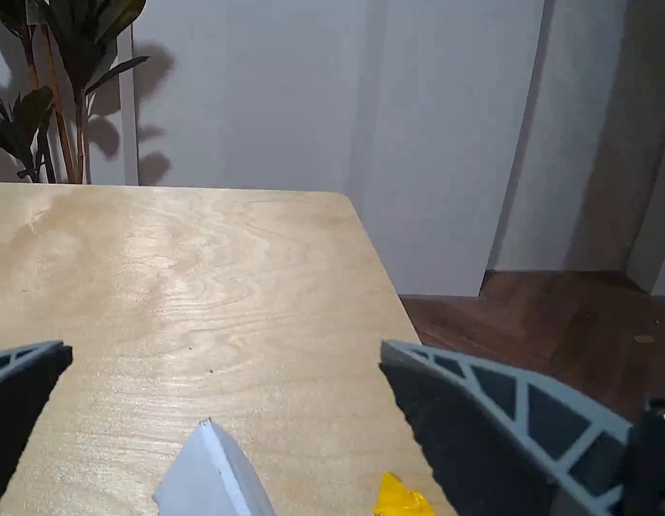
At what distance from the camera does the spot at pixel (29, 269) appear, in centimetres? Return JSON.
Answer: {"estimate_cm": 33.9}
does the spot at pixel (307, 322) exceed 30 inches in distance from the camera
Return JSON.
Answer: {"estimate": false}
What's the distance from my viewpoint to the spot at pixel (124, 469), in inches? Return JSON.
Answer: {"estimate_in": 8.2}
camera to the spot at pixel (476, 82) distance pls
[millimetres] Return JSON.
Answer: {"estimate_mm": 1475}
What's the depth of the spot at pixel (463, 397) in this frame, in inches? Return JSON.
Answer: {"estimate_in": 3.4}
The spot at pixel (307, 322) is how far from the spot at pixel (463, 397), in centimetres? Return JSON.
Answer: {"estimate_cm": 24.8}
